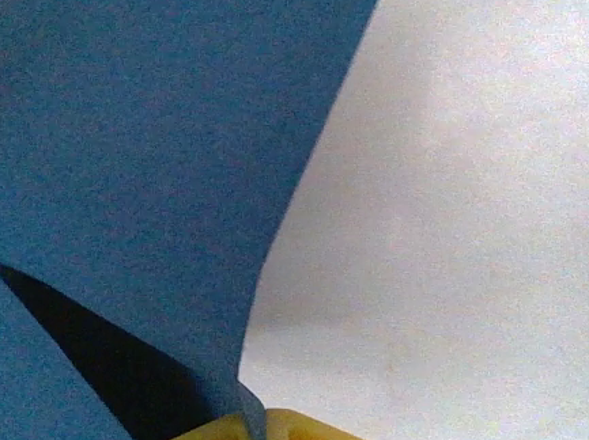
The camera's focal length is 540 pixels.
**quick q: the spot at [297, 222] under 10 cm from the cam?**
No

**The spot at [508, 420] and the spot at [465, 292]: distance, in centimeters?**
Approx. 4.3 cm

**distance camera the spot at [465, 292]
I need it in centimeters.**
Approx. 17.4 cm

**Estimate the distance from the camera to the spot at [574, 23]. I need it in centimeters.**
Approx. 16.3 cm

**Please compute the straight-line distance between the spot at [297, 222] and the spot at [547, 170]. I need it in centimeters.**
Approx. 7.9 cm

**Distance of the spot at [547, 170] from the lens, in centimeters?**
Approx. 16.7 cm

